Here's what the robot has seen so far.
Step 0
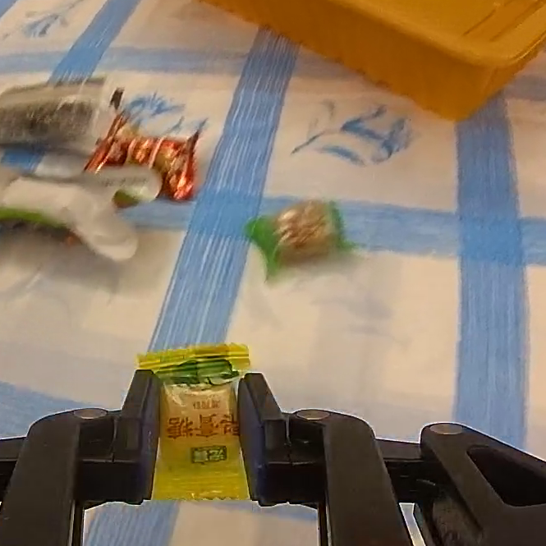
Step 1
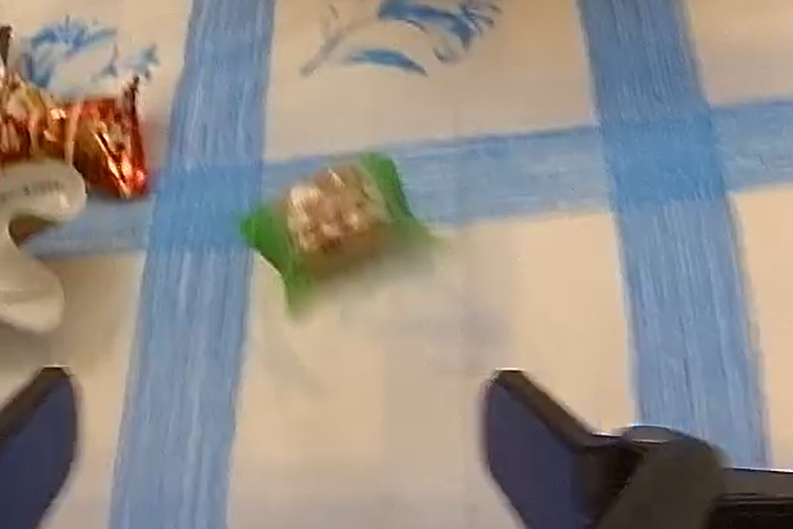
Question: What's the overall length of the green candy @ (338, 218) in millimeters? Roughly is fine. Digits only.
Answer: 38

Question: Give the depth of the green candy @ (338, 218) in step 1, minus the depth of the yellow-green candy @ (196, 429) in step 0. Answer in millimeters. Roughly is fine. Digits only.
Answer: 99

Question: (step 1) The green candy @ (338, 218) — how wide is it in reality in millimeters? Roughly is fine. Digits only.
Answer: 25

